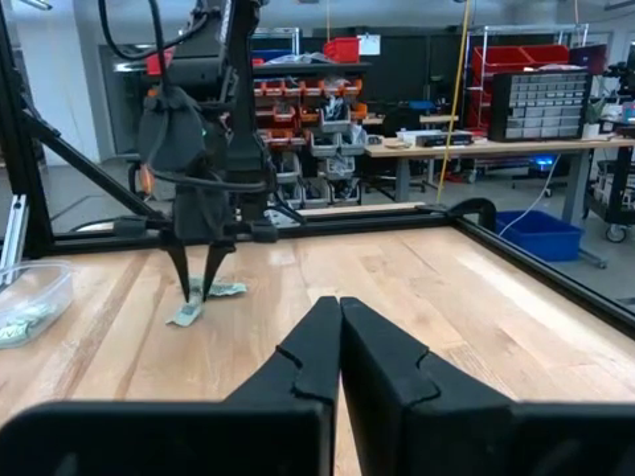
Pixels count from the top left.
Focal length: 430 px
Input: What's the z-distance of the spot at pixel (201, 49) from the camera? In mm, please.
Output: Roughly 441 millimetres.
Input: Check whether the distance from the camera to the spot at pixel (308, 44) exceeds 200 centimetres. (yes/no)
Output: Yes.
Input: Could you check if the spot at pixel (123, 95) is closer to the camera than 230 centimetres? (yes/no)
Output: No.
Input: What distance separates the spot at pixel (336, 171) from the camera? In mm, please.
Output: Roughly 2266 millimetres.
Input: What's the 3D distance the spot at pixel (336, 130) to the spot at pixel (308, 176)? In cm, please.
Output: Roughly 28.0 centimetres.
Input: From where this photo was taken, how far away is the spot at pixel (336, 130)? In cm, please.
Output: Roughly 221.3 centimetres.
